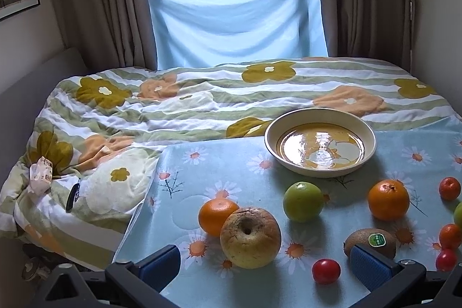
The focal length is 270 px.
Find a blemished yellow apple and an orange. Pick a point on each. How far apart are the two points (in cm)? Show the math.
Blemished yellow apple: at (250, 238), depth: about 28.5 cm
Orange: at (218, 216), depth: about 33.3 cm
Gap across the image: about 4.8 cm
Depth gap = 33.3 - 28.5 = 4.8 cm
Distance = sqrt(gap across the image^2 + depth gap^2) = sqrt(4.8^2 + 4.8^2) = 6.8 cm
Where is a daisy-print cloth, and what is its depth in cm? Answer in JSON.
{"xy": [447, 138], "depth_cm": 47.2}
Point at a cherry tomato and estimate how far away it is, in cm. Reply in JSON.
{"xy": [326, 271], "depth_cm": 28.5}
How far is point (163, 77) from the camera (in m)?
1.318
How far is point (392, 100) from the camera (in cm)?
95.7
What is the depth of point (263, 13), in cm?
140.9
